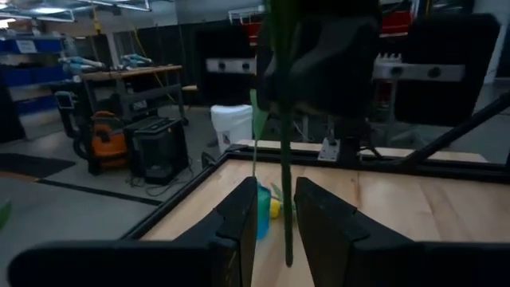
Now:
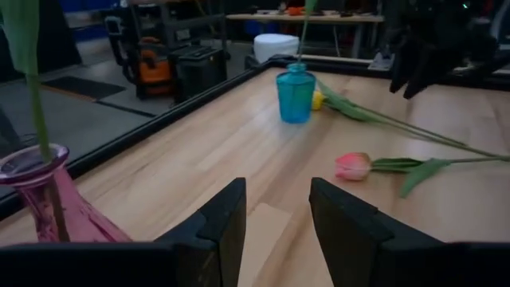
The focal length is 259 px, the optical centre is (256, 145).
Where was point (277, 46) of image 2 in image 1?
[233, 115]
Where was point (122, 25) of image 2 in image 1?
[74, 99]
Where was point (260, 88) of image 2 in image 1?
[218, 190]
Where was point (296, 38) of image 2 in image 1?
[251, 107]
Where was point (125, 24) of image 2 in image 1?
[78, 98]
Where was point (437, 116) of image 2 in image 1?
[385, 214]
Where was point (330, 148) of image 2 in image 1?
[292, 271]
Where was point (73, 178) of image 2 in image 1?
out of view
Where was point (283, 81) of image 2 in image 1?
hidden
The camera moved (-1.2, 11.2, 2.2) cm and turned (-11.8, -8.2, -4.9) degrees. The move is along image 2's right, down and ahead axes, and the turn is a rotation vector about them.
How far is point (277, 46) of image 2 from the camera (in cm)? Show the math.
Same point in image 1: (233, 115)
Lens distortion: small
Corrected for the turn = (233, 115) rotated by (11.8, 8.2, 4.9) degrees = (275, 59)
Shift in y = 59 - 46 = 13 px
Pixels from centre = 59 - 145 = -86 px
Depth = (focal length * move down - pixels from centre * move ahead) / shift = (259 * 11.2 - (-86) * 2.2) / 13 = (2900.8 - (-189.2)) / 13 = 3090 / 13 = 237.7 cm
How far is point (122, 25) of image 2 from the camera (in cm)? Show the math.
Same point in image 1: (74, 99)
Lens distortion: small
Corrected for the turn = (74, 99) rotated by (11.8, 8.2, 4.9) degrees = (122, 34)
Shift in y = 34 - 25 = 9 px, too small to triangulate
Depth by eye ~ 347.3 cm
